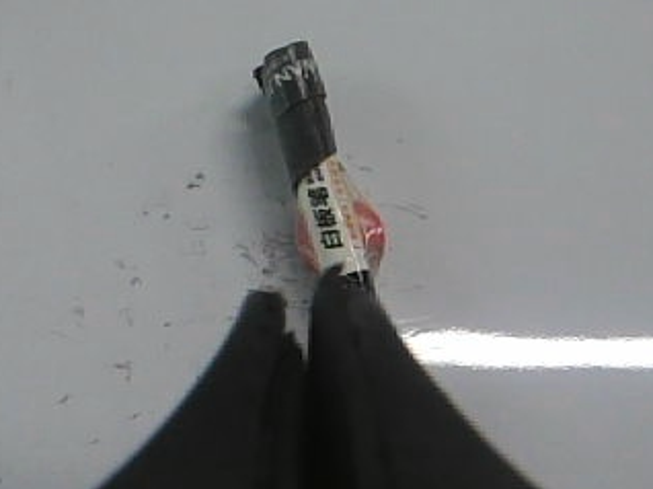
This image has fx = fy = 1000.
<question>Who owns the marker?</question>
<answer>Can't tell from the photo.</answer>
<question>Estimate how far from the lens the point at (x=58, y=52) is. Give it in metres. Just the number.</question>
<answer>0.358</answer>
<question>What is the distance between the point at (x=83, y=463) and the marker at pixel (x=321, y=196), measured point to point? Give it in metres. Just the number.</question>
<answer>0.116</answer>
<question>Distance of the point at (x=54, y=399) from the lens? Give it in metres. Just the number.</question>
<answer>0.340</answer>
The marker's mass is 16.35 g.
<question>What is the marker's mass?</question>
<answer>16.35 g</answer>
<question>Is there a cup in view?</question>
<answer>No, there isn't.</answer>
<question>How far into the scene is the marker at pixel (x=321, y=196), counting from the camera? Give it in metres. Just the number.</question>
<answer>0.325</answer>
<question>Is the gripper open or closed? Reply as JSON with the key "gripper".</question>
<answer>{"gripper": "closed"}</answer>
